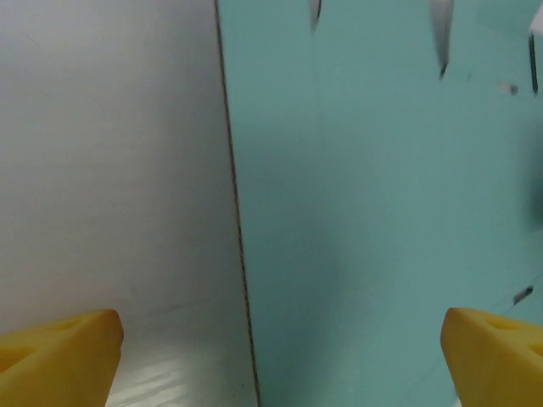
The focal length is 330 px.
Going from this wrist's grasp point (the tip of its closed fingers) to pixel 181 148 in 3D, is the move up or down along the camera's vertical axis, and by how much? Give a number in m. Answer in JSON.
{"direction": "up", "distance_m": 0.053}

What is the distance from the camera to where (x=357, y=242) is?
0.522 ft

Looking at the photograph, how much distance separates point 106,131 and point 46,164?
0.061 feet

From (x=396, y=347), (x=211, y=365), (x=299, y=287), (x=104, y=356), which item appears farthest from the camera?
(x=396, y=347)

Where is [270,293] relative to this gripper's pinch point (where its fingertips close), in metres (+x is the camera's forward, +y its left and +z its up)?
(0.037, 0.001, -0.001)

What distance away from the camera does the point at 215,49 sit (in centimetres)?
11.9

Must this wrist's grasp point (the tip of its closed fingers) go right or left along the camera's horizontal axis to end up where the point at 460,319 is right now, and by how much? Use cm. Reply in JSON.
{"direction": "right", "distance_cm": 4.7}

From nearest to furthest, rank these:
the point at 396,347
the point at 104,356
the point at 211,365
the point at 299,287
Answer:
1. the point at 104,356
2. the point at 211,365
3. the point at 299,287
4. the point at 396,347

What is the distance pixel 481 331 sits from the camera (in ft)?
0.25

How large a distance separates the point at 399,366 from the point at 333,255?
76mm

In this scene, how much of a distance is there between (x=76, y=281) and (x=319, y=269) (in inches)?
3.63

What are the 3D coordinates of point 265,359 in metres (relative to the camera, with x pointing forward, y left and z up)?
(0.128, 0.001, -0.060)

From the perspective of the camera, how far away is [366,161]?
16.5 cm

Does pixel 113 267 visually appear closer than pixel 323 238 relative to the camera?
Yes

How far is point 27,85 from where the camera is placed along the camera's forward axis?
8.9 cm

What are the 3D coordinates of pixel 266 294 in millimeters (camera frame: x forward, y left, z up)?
(129, 1, -35)

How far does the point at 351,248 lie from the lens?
15.7cm

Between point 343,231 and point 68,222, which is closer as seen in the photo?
point 68,222

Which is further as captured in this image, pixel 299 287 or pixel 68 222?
pixel 299 287

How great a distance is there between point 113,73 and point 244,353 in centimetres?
10.5

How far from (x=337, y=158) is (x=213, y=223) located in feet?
0.23

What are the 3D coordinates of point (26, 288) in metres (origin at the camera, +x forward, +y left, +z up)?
(0.088, 0.064, -0.023)

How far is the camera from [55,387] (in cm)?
6.9

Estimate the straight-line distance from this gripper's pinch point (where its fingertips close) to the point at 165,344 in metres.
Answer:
0.04

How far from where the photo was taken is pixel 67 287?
0.09 meters

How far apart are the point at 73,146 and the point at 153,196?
26 millimetres

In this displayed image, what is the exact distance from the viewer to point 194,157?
0.372 feet
